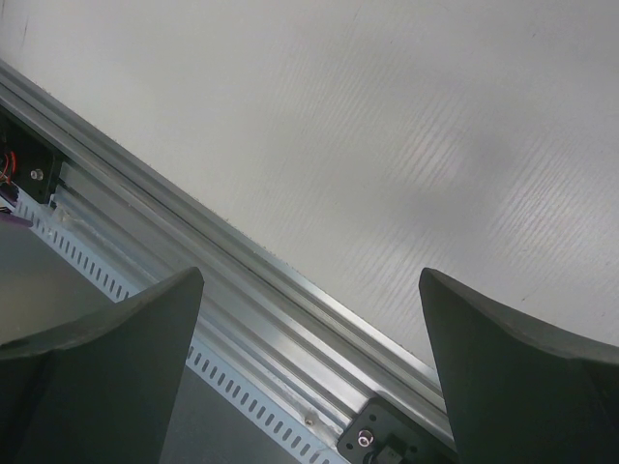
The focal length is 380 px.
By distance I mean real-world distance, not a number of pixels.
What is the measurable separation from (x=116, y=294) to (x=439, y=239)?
1.166 ft

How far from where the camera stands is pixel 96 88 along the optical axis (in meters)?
0.384

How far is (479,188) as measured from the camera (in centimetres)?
26.3

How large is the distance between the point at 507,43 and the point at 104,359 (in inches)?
11.01

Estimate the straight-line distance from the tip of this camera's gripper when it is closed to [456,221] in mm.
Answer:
166

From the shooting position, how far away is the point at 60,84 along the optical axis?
404mm

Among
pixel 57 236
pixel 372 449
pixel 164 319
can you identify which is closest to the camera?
pixel 164 319

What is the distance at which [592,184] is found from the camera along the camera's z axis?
23.8cm

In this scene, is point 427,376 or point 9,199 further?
point 9,199

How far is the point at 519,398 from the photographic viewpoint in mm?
80

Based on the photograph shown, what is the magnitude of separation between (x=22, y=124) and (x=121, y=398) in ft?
1.543

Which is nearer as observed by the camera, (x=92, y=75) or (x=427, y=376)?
(x=427, y=376)

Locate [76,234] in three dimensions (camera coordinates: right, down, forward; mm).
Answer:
(-271, -3, 434)

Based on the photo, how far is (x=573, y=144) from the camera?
0.781 feet

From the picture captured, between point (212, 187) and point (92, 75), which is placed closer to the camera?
point (212, 187)

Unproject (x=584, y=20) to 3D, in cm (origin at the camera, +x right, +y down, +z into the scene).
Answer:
(16.5, -13.0, 22.5)

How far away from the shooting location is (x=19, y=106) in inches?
16.99

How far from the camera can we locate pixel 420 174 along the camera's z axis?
277mm

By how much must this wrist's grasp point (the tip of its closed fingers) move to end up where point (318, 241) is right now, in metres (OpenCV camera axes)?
(0.008, -0.014, 0.170)

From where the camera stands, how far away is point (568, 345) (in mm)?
77

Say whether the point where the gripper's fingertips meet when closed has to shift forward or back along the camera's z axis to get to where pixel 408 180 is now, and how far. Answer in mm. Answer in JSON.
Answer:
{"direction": "forward", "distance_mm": 132}

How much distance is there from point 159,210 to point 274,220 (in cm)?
13.3

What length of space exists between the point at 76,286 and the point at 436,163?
430 mm

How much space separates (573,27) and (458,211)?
129mm

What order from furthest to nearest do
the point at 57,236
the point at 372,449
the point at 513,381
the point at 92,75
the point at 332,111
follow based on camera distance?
the point at 57,236
the point at 92,75
the point at 372,449
the point at 332,111
the point at 513,381

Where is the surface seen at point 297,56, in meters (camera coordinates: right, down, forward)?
(-0.011, -0.143, 0.296)

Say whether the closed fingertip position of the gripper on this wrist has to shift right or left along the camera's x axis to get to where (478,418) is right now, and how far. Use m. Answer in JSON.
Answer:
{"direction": "right", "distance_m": 0.046}
